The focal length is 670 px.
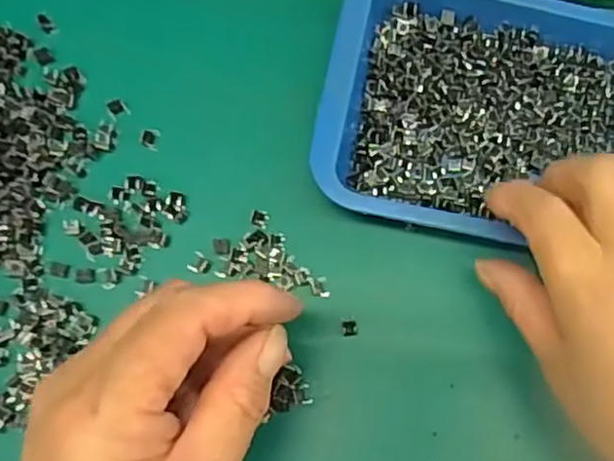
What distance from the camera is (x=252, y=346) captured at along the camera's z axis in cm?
22.9

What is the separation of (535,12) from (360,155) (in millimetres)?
108

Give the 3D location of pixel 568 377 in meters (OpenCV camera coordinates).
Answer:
(0.095, 0.053, 0.227)

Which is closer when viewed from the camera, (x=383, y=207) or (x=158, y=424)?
(x=158, y=424)

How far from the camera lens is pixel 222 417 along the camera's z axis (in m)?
0.22

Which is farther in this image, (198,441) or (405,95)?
(405,95)

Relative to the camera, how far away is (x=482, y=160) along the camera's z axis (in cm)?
30.5

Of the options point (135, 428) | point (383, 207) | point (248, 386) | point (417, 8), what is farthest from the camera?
point (417, 8)

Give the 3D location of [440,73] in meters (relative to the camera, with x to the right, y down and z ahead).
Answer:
(0.064, -0.072, 0.315)

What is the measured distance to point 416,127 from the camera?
0.31m

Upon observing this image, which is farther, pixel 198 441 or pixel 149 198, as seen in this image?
pixel 149 198

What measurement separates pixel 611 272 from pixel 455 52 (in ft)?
0.48

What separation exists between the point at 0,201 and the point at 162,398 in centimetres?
15.3

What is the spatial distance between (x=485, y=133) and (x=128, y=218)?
16.3cm

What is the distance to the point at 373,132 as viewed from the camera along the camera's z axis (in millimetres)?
314

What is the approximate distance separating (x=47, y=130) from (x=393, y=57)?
156 millimetres

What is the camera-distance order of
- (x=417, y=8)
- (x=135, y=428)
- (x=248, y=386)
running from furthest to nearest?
1. (x=417, y=8)
2. (x=248, y=386)
3. (x=135, y=428)

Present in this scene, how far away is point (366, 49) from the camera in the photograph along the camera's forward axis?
31.9 centimetres

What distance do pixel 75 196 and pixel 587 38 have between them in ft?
0.81

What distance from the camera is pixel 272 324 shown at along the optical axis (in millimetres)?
234

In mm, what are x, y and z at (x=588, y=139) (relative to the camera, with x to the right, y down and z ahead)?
(134, -44, 305)

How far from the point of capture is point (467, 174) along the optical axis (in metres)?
0.30

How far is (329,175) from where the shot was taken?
295 millimetres
